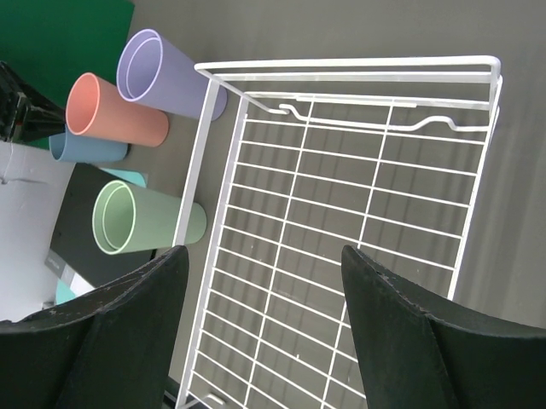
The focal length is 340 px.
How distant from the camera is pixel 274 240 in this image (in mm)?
415

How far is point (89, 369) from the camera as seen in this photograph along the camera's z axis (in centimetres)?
6.6

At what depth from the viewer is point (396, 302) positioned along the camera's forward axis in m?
0.086

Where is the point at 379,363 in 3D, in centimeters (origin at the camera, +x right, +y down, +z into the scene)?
(3.2, 4.7, 9.9)

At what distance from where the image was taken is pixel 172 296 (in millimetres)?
123

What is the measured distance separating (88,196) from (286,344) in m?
0.490

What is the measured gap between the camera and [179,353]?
1.593 ft

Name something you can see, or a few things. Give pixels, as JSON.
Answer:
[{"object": "white wire dish rack", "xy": [478, 170]}]

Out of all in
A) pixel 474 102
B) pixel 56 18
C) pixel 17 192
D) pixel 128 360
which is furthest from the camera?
pixel 17 192

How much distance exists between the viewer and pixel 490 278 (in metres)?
0.289

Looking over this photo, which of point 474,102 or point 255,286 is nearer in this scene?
point 474,102

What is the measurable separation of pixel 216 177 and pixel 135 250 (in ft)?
0.493

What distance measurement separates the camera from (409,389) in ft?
0.255

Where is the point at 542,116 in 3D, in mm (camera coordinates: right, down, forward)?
(228, -77, 280)

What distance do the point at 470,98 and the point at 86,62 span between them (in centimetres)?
62.6

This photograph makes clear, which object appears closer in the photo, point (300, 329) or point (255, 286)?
point (300, 329)

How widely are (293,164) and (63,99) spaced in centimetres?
46.2

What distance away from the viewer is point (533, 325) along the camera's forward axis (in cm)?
27.0
